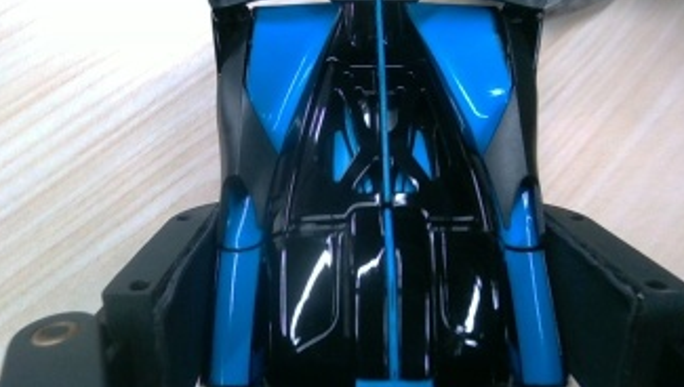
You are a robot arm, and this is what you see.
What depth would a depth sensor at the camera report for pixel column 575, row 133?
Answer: 13.6 cm.
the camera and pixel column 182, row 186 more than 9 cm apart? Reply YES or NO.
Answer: YES.
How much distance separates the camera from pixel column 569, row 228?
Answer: 8.2 cm.
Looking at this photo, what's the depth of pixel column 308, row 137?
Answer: 8.7 cm.
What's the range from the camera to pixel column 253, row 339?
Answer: 7.6 cm.
